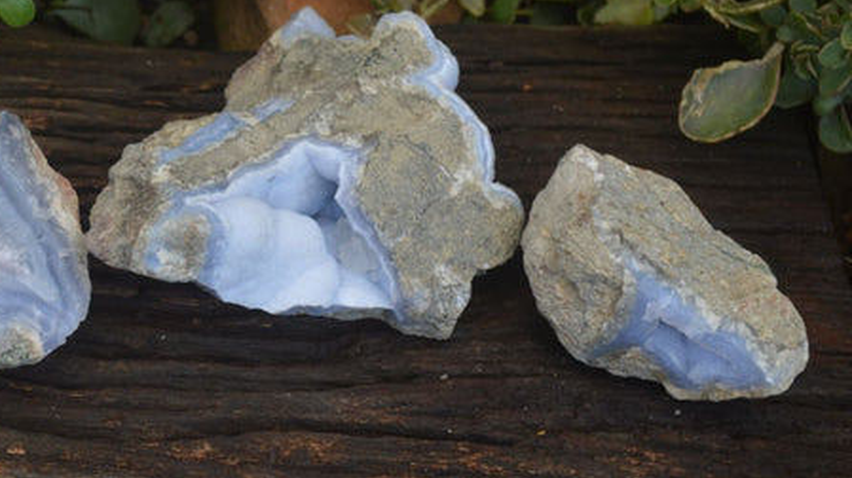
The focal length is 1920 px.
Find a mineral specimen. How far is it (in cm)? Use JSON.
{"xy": [319, 184], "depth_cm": 60.5}
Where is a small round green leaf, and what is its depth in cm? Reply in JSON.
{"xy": [729, 97], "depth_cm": 64.2}
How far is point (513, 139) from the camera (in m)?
0.652
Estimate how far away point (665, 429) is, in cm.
59.6
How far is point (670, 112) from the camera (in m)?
0.664
